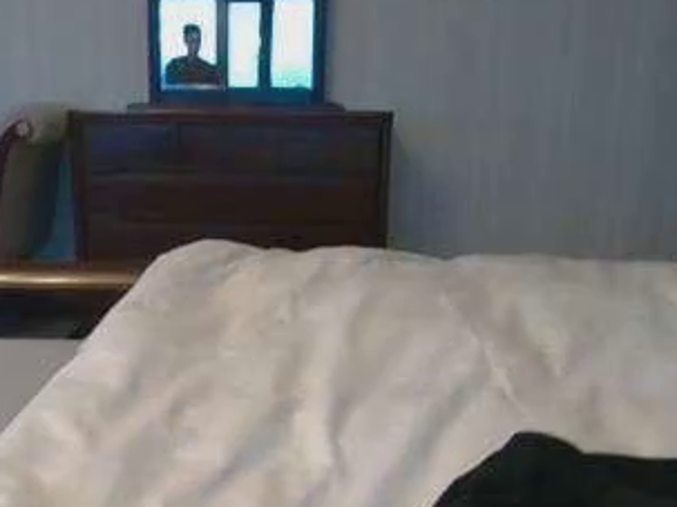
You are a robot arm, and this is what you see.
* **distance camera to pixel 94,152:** 313.7 cm
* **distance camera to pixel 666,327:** 120.2 cm
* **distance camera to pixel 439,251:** 372.5 cm
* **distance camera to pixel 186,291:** 134.4 cm
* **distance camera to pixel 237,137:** 315.5 cm
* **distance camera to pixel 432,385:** 90.4 cm
